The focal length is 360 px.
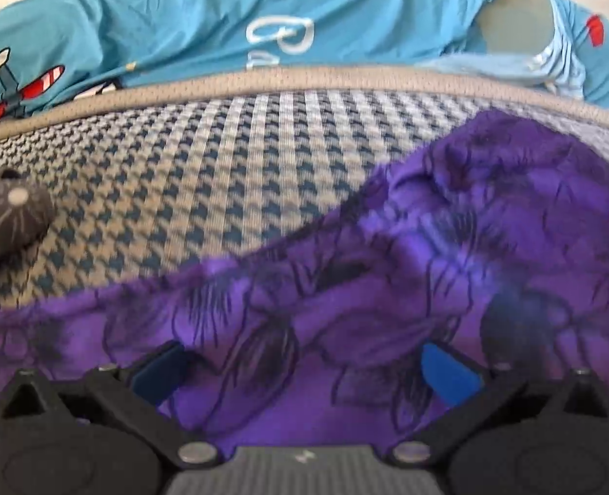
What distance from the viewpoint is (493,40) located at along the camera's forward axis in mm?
370

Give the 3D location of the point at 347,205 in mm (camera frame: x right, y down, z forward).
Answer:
(28, -27, 233)

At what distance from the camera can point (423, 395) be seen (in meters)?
0.139

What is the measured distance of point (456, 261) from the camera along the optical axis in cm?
17.1

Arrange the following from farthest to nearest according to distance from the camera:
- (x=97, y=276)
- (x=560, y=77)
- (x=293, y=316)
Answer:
(x=560, y=77) → (x=97, y=276) → (x=293, y=316)

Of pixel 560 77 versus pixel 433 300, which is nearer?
pixel 433 300

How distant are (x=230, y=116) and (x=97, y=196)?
146 mm

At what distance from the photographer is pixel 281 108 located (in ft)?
1.100

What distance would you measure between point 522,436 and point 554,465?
0.011 m

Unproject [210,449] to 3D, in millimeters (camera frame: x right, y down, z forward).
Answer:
(-18, 39, 61)

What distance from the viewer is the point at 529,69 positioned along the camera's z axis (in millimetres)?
371

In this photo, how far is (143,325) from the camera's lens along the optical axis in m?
0.159

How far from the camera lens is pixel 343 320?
159 mm

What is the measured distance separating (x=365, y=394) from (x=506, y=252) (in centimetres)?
10.1

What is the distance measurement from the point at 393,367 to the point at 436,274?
54 mm

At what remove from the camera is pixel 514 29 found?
14.15 inches

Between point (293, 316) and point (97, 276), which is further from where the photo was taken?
point (97, 276)

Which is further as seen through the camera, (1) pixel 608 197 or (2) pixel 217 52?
(2) pixel 217 52

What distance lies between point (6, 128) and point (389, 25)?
0.503 meters

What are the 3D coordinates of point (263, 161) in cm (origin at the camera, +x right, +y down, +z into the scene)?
(-3.2, -6.7, 27.6)

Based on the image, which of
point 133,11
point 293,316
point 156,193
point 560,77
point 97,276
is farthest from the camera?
point 560,77

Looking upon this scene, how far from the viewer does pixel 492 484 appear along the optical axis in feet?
0.154

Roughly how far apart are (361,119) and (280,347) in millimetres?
244
